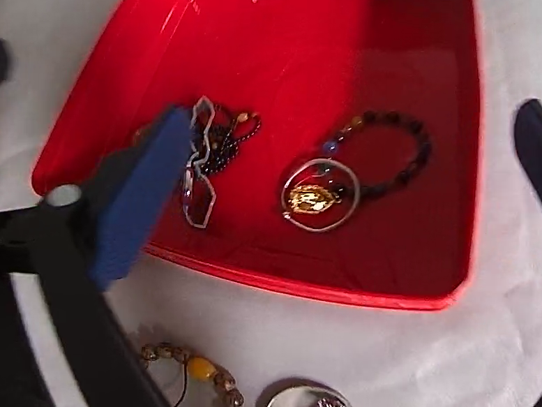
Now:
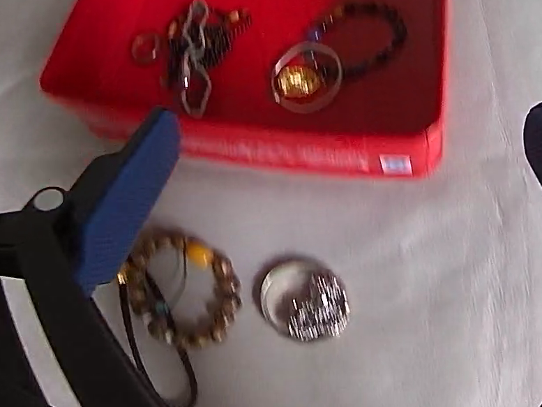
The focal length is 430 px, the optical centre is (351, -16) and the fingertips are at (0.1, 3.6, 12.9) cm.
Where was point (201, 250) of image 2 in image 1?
[203, 365]
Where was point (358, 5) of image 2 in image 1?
[379, 115]
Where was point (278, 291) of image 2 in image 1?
out of view
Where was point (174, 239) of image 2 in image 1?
[174, 351]
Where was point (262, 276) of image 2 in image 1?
[267, 397]
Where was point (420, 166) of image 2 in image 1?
[440, 305]
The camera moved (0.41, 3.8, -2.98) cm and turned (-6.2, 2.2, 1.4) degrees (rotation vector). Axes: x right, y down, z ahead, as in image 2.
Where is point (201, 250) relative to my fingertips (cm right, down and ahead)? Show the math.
Same point in image 1: (203, 365)
Lens distortion: too large to triangulate
Depth ≈ 19.7 cm
Right of the camera ≈ -8.4 cm
Down from the camera ≈ 14.9 cm
From the fingertips = (right, down, depth) − fingertips = (-8.4, 14.9, 19.7) − (0.1, 3.6, 12.9) = (-8.5, 11.3, 6.8) cm
If I closed now, would that point be between the fingertips? no
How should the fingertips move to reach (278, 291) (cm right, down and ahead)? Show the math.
Same point in image 1: out of view, so can't triangulate
Depth ≈ 18.7 cm
Right of the camera ≈ -4.0 cm
Down from the camera ≈ 16.7 cm
From the fingertips = (right, down, depth) − fingertips = (-4.0, 16.7, 18.7) − (0.1, 3.6, 12.9) = (-4.1, 13.1, 5.8) cm
If I closed now, would that point be between the fingertips? no
